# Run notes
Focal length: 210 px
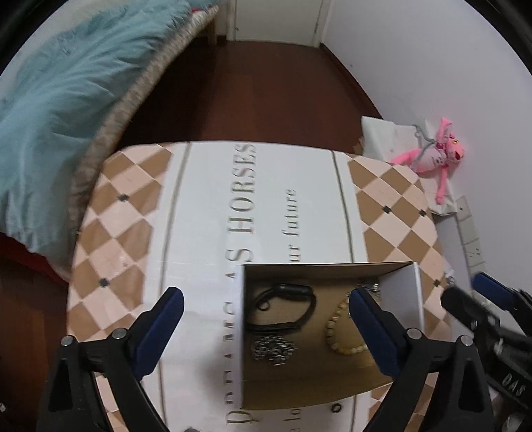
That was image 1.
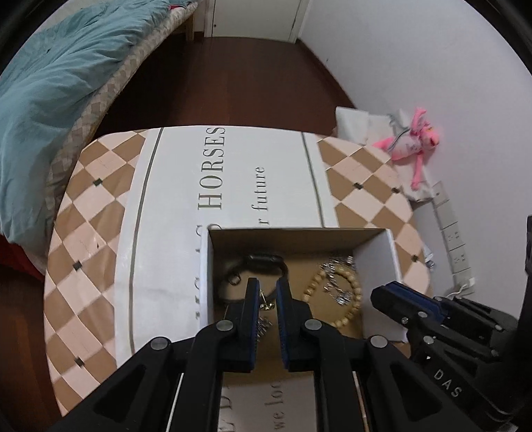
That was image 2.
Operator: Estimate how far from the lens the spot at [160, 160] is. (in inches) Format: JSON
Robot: {"result_in": 10.2}
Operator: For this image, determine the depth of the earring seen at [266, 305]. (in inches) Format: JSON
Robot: {"result_in": 8.0}
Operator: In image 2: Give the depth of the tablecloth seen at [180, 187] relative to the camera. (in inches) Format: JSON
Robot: {"result_in": 9.7}
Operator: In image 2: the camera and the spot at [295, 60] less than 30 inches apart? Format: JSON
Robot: {"result": false}
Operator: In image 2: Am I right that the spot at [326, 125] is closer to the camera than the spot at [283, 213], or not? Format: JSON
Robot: {"result": false}
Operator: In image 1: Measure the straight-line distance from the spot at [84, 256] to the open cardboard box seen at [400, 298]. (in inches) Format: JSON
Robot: {"result_in": 15.5}
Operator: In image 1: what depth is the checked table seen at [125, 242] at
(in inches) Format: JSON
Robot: {"result_in": 8.8}
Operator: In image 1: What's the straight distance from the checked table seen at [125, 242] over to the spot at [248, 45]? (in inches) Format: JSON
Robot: {"result_in": 82.1}
